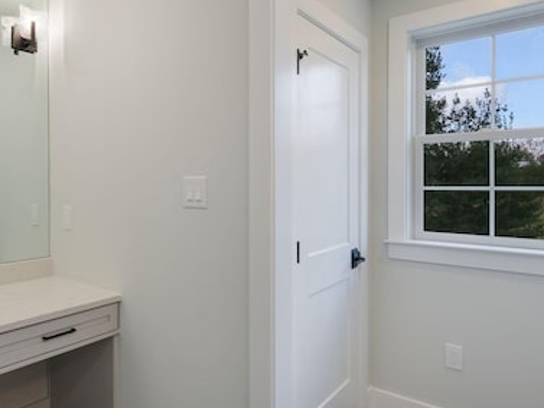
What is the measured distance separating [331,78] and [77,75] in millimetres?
1325

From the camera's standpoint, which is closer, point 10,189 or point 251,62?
point 251,62

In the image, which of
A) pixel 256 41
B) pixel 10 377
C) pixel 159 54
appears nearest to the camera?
pixel 256 41

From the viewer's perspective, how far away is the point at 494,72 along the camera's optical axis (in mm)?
2281

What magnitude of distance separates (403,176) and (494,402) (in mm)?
1209

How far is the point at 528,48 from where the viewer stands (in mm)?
2197

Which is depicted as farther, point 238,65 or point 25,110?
point 25,110

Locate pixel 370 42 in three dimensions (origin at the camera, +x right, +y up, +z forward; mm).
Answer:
(562, 958, 2448)

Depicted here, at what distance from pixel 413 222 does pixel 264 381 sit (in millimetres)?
1429

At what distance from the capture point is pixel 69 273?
212 cm

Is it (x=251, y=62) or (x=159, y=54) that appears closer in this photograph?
(x=251, y=62)

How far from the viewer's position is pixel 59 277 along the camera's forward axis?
2155mm

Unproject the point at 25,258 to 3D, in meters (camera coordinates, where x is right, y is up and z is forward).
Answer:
(-1.38, -0.31, 2.10)

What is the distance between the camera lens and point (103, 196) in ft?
6.31

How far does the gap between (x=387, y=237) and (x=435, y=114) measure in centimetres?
75

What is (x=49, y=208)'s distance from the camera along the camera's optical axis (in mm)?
2201

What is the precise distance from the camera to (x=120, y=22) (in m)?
1.80

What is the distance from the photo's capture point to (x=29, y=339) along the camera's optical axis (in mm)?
1521

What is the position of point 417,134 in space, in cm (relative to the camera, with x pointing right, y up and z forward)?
(82, 41, 245)

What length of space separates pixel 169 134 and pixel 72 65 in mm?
870

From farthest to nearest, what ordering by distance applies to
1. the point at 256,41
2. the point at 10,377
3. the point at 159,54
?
1. the point at 10,377
2. the point at 159,54
3. the point at 256,41

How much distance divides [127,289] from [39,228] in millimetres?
786

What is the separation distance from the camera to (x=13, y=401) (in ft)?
6.65
